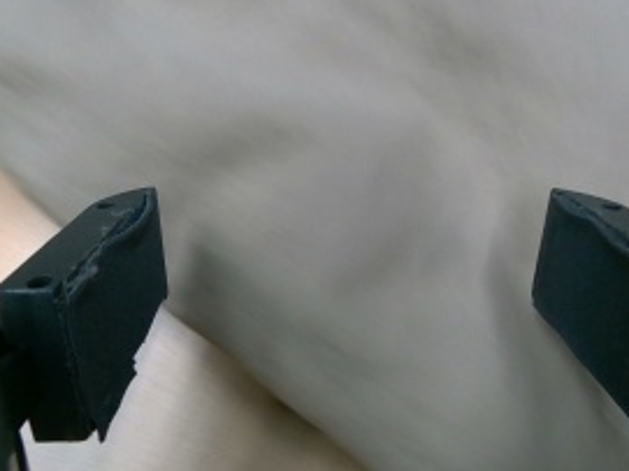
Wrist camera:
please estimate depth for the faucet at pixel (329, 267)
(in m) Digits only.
can't see any faucet
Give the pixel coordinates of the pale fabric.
(381, 163)
